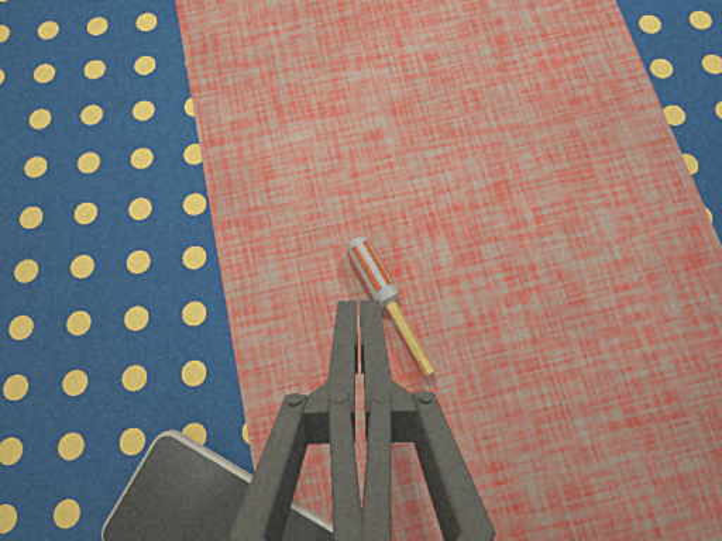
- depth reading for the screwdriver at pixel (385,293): 243 mm
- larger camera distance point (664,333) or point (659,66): point (659,66)
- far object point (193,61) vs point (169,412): point (193,61)
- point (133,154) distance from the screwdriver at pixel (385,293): 209 mm
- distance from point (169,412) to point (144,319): 63 mm
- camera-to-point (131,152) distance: 284 mm
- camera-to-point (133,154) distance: 284 mm
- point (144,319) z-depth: 260 mm
